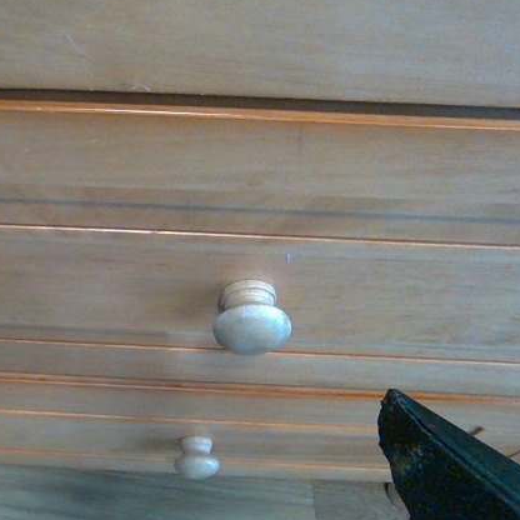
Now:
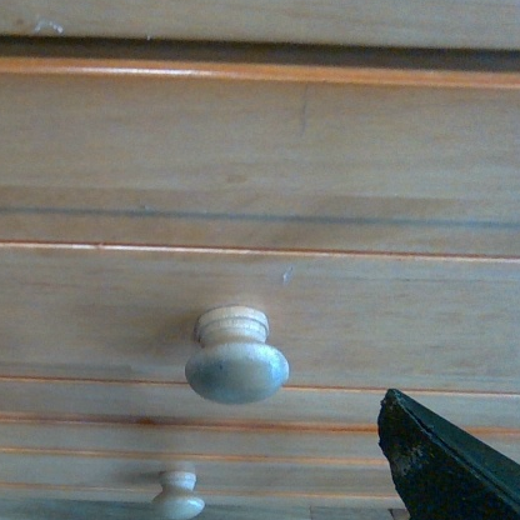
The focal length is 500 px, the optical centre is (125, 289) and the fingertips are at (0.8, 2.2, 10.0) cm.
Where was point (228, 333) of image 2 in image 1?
[246, 299]
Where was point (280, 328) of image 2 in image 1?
[285, 298]
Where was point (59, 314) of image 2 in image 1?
[116, 286]
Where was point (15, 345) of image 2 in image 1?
[78, 312]
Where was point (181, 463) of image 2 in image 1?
[200, 428]
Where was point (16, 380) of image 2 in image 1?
[73, 344]
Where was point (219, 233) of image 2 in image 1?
[241, 222]
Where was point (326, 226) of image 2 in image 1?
[318, 218]
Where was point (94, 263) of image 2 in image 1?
[149, 244]
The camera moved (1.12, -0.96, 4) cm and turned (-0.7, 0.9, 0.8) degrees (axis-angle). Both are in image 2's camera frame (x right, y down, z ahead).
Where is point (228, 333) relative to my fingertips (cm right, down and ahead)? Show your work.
Match in image 1: (246, 299)
Lens distortion: small
Without the rotation = (246, 299) rotated by (0.7, -0.9, -0.8) degrees = (238, 291)
Parallax in y = 291 - 333 = -42 px
Pixels from centre = 291 - 289 = 2 px
Depth = (focal length * move down - pixels from centre * move ahead) / parallax = (500 * (-0.96) - 2 * 4) / (-42) = (-480 - 8) / (-42) = -488 / (-42) = 11.6 cm
Right of the camera = (x - centre x) * depth / focal length = (228 - 125) * 11.6 / 500 = 2.4 cm
Down from the camera = (y - centre y) * depth / focal length = (333 - 289) * 11.6 / 500 = 1.0 cm
From the fingertips = (right, down, depth) - fingertips = (2.4, 1.0, 11.6) - (0.8, 2.2, 10.0) = (1.6, -1.2, 1.6) cm
Between the fingers? no
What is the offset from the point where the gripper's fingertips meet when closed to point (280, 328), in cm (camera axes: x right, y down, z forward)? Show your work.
Match in image 1: (285, 298)
Lens distortion: small
Without the rotation = (285, 298) rotated by (0.7, -0.9, -0.8) degrees = (276, 290)
Parallax in y = 290 - 328 = -38 px
Pixels from centre = 290 - 289 = 1 px
Depth = (focal length * move down - pixels from centre * move ahead) / parallax = (500 * (-0.96) - 1 * 4) / (-38) = (-480 - 4) / (-38) = -484 / (-38) = 12.7 cm
Right of the camera = (x - centre x) * depth / focal length = (280 - 125) * 12.7 / 500 = 3.9 cm
Down from the camera = (y - centre y) * depth / focal length = (328 - 289) * 12.7 / 500 = 1.0 cm
From the fingertips = (right, down, depth) - fingertips = (3.9, 1.0, 12.7) - (0.8, 2.2, 10.0) = (3.1, -1.2, 2.7) cm
Between the fingers? no
